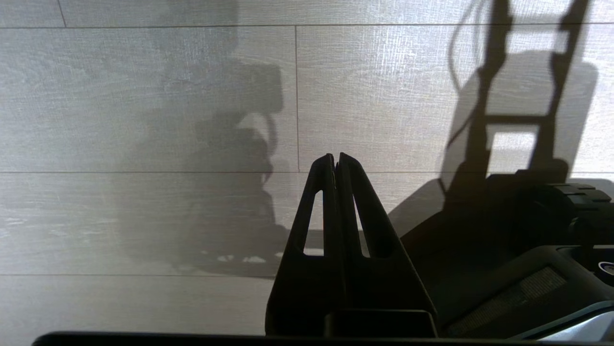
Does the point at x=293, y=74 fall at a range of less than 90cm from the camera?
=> yes
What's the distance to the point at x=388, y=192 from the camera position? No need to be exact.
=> 47cm
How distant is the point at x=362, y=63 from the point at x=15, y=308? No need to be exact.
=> 77cm
